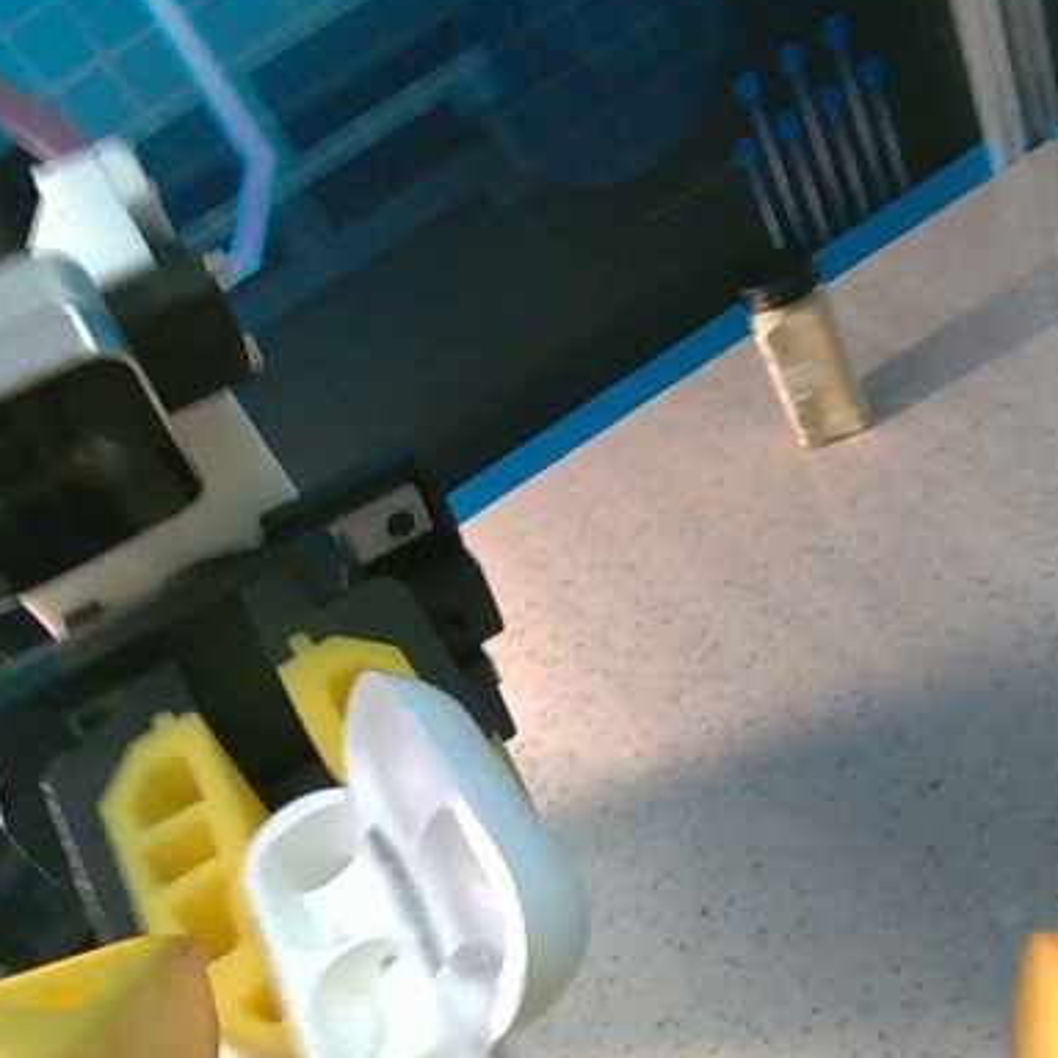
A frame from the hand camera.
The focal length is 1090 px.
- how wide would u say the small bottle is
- Roughly 4.1 cm
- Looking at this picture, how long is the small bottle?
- Roughly 10.6 cm
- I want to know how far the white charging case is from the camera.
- Roughly 13.9 cm
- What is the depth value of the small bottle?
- Roughly 60.6 cm
